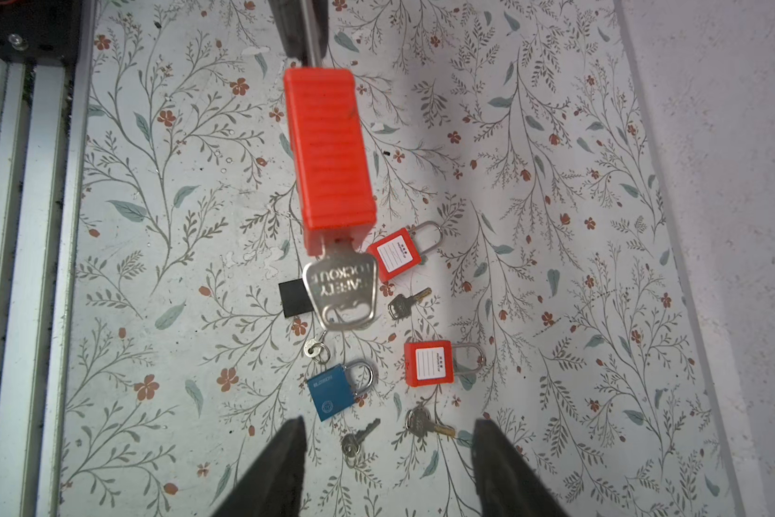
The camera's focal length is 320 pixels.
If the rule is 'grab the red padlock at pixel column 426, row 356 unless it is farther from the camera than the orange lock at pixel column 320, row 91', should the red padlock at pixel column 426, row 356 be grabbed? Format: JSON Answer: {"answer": "no"}
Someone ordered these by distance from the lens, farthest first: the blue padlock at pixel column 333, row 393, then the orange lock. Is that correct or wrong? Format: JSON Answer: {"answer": "correct"}
